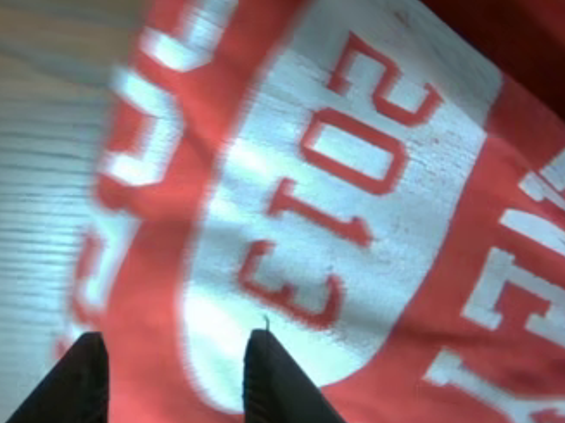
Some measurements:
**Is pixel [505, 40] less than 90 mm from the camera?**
No.

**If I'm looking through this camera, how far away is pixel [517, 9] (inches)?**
7.2

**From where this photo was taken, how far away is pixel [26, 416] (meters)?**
0.063

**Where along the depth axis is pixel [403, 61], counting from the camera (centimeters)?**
16.7

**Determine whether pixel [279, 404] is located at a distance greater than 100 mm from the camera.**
No.

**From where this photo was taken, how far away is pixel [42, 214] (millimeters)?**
189

